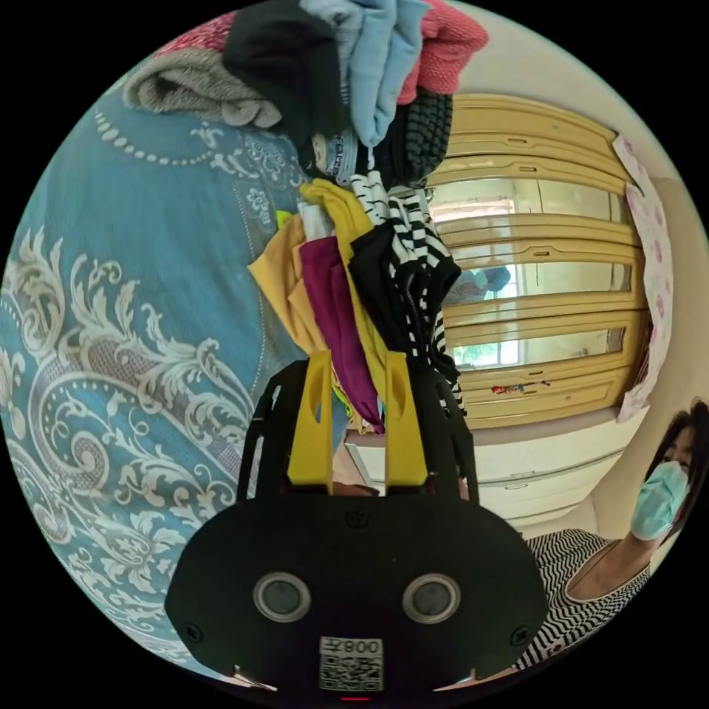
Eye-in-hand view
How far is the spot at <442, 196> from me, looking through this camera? 58.5 centimetres
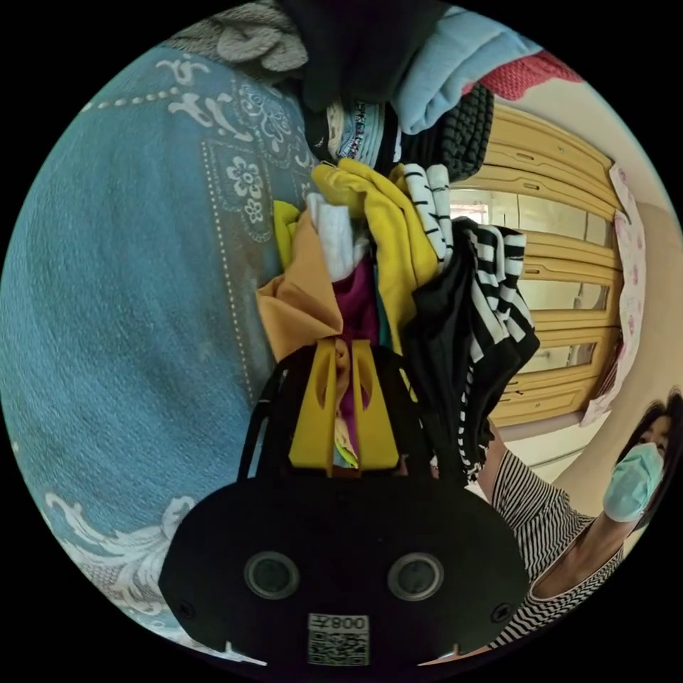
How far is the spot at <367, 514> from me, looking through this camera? 4.3 centimetres
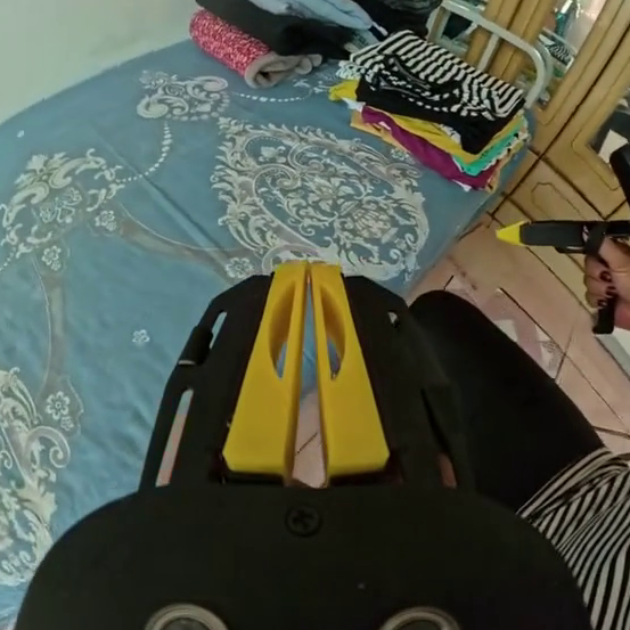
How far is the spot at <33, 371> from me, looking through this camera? 31.7 centimetres
